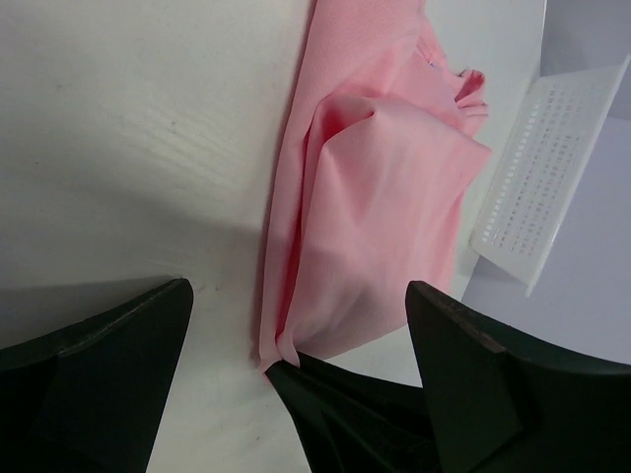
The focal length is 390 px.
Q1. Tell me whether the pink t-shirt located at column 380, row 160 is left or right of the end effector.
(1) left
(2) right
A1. 2

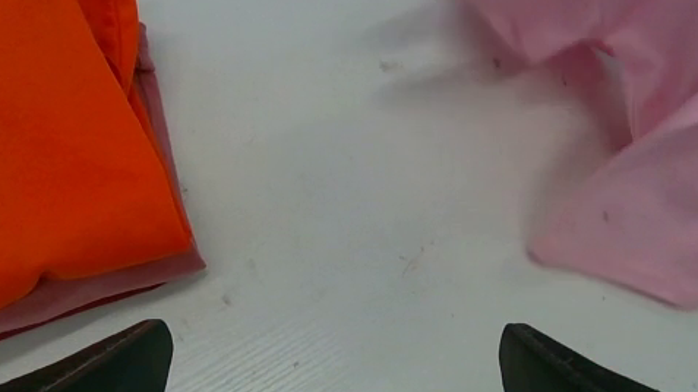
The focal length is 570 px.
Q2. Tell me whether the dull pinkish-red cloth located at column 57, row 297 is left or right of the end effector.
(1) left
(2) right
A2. 1

